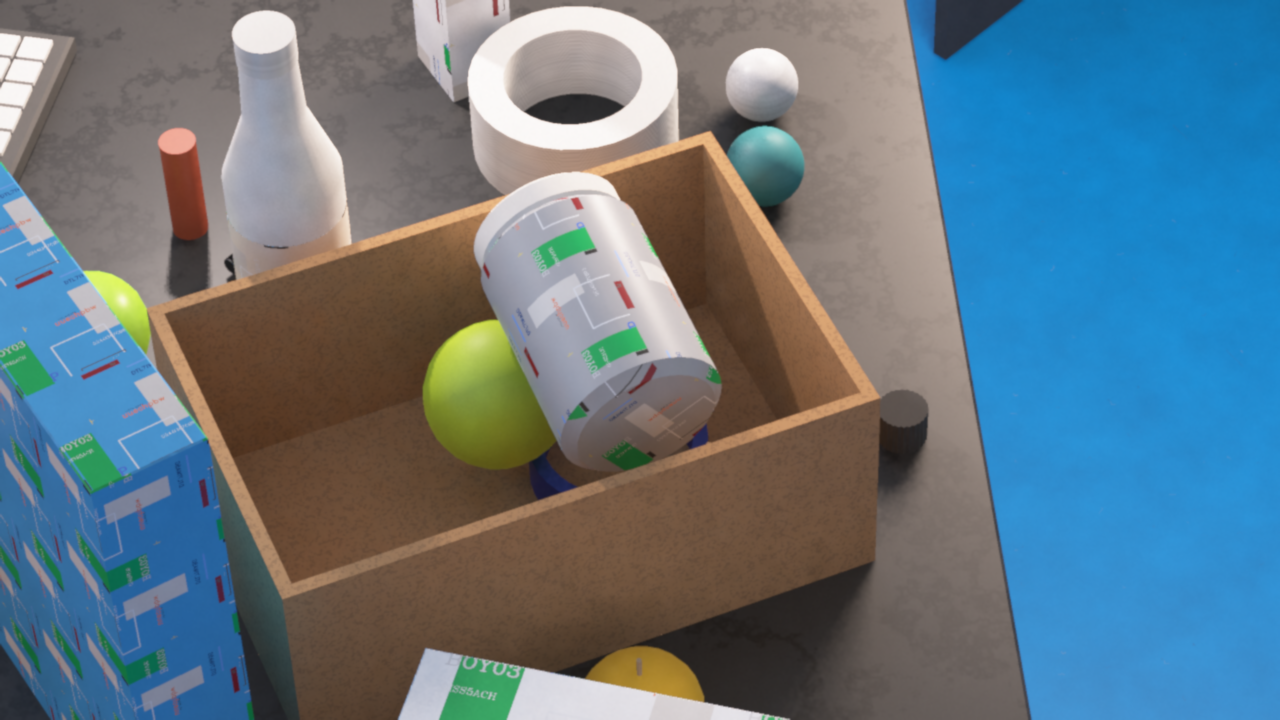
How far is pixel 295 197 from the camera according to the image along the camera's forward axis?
1.874m

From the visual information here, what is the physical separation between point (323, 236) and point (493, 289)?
0.108 meters

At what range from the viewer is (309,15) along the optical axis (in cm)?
218.1

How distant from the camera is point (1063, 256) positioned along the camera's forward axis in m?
3.135

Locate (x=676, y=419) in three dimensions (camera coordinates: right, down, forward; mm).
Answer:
(17, 28, 1813)

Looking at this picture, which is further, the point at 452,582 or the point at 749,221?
the point at 749,221

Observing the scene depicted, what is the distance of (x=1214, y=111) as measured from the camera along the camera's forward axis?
324.7 cm

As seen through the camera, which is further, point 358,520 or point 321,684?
point 358,520

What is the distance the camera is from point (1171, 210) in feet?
10.393

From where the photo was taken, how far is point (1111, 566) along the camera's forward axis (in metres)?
2.910

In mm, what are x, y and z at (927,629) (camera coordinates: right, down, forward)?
(140, 132, 1865)

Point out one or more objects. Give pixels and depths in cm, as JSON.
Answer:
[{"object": "cylinder", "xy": [183, 183], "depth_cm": 202.9}]

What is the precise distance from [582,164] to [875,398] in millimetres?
299

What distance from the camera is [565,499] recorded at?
177.0 centimetres

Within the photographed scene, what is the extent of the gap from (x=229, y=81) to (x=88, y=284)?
52.5 centimetres

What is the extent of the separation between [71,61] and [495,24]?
24.7 centimetres

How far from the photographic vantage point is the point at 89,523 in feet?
5.184

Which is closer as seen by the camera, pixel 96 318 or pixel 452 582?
pixel 96 318
